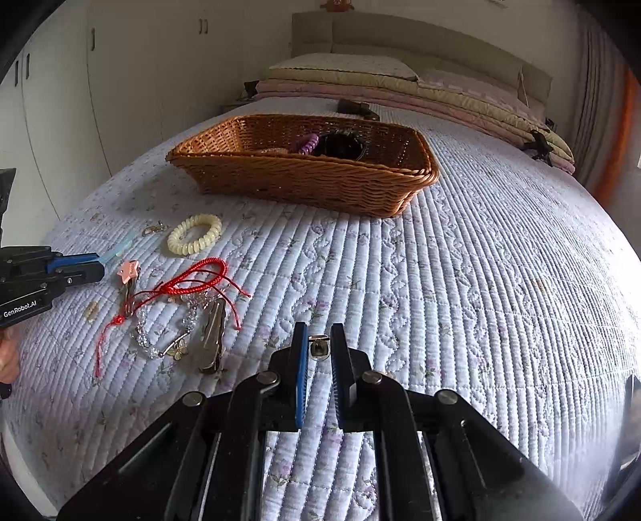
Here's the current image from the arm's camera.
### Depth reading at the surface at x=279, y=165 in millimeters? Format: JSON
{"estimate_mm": 189}

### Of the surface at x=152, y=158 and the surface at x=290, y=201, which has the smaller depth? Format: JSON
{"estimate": "surface at x=290, y=201"}

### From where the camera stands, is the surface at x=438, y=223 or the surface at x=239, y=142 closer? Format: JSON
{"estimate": "surface at x=438, y=223"}

